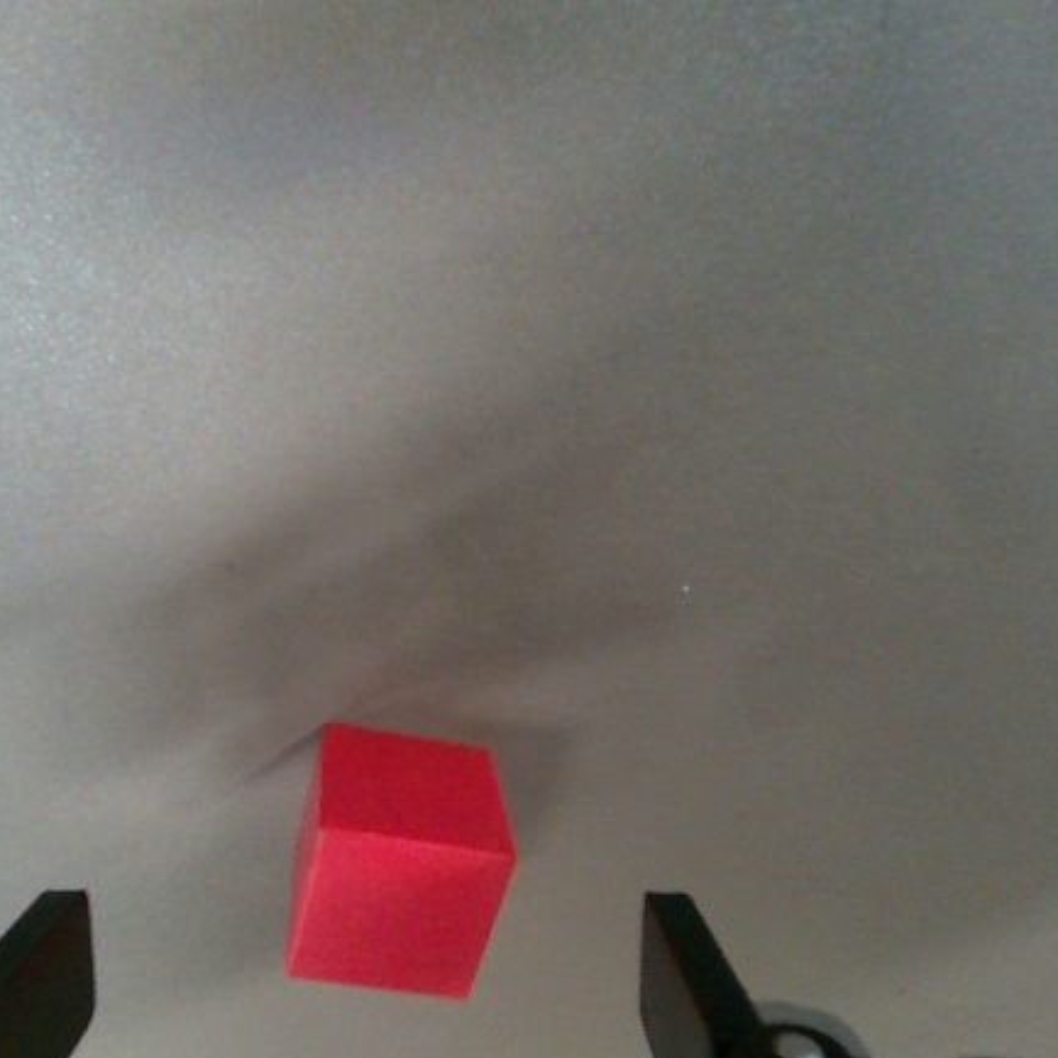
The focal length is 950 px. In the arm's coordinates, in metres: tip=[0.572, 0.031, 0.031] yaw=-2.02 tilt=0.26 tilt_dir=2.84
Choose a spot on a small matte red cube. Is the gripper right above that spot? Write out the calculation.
Small matte red cube: pixel (406, 853)
Going straight down, the gripper lands at: (368, 934)
Offset right in the image ≈ 0.007 m
Offset up in the image ≈ 0.017 m
Image right, in the arm's axes = (cos(yaw), sin(yaw)) = (cos(-2.02), sin(-2.02)) = (-0.434, -0.901)
Image up, in the arm's axes = (-sin(yaw), cos(yaw)) = (0.901, -0.434)
Move = offset right * image right + offset up * image up = 0.007 * (-0.434, -0.901) + 0.017 * (0.901, -0.434) = (0.012, -0.014) m
Target = tip + move = (0.572, 0.031) + (0.012, -0.014) = (0.584, 0.017) m
Distance to move = sqrt(0.012^2 + (-0.014)^2) = 0.018 m
Lined up (within 0.02 m)? 0.018 < 0.02, so yes
